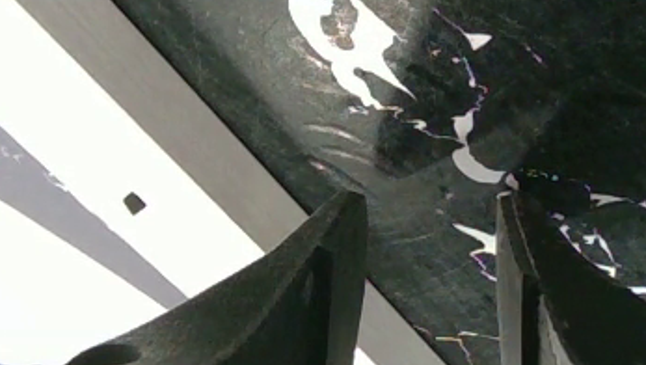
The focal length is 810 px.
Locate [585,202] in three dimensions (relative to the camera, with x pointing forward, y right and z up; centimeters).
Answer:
(14.0, 4.7, -0.4)

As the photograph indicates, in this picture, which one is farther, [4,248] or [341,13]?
[4,248]

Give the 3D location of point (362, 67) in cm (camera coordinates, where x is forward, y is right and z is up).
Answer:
(13.7, 0.7, 1.9)

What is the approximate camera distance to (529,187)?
0.14 meters

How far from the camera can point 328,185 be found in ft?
0.54

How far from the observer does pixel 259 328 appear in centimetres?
8.6

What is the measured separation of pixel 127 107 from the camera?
0.15m

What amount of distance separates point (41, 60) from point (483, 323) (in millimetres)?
103

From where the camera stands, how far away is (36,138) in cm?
17.1

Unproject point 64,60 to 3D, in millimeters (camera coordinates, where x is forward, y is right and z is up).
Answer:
(144, -43, 21)

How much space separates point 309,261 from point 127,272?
0.366 ft

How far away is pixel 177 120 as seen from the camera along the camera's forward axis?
0.506 ft

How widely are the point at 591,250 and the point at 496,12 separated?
5.5 cm

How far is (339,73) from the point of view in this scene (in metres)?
0.14

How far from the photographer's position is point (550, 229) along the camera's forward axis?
11.7cm

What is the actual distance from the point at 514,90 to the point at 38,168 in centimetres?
11.5

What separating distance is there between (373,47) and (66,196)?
0.312ft

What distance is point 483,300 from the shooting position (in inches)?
6.79

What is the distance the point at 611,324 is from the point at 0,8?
0.11m
